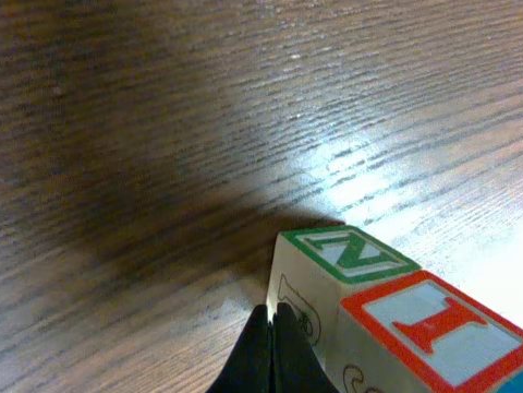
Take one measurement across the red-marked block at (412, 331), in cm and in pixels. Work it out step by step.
Actual size ≈ 3.8 cm
Edges: (337, 332), (522, 330)
Apparent size = √((522 − 337)² + (332 − 330)²) = 185 px
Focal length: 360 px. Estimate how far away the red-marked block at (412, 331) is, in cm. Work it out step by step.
Depth = focal length × actual size ÷ apparent size = 360 × 3.8 ÷ 185 = 7.4 cm
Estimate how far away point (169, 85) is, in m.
0.077
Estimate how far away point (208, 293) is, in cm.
9.9
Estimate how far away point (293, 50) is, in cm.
9.0
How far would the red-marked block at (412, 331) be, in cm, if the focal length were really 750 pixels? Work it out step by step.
Depth = focal length × actual size ÷ apparent size = 750 × 3.8 ÷ 185 = 15.4 cm
